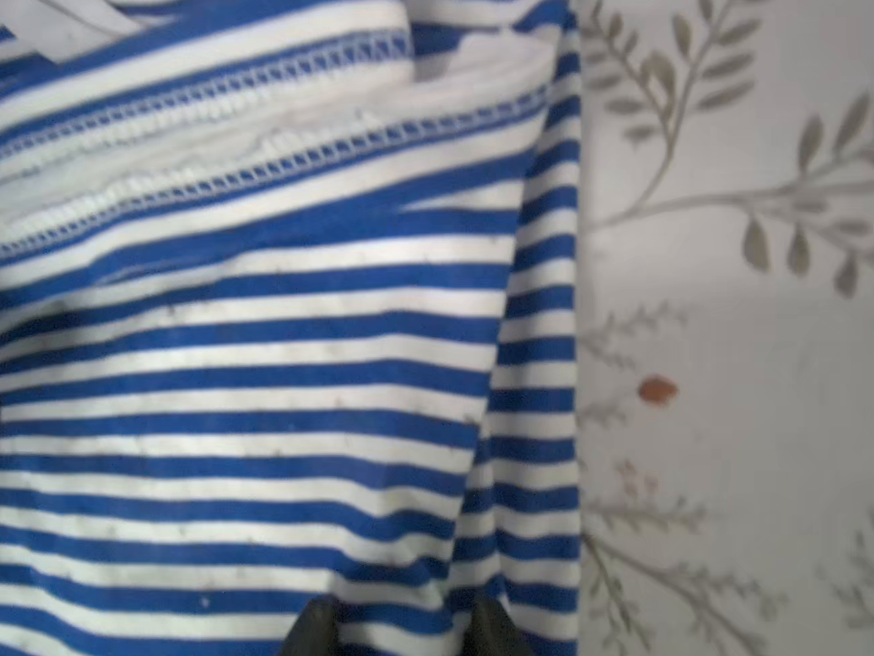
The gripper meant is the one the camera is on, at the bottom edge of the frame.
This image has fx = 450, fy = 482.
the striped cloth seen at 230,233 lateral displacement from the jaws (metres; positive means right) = -0.038
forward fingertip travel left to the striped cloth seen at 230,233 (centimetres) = 3.7
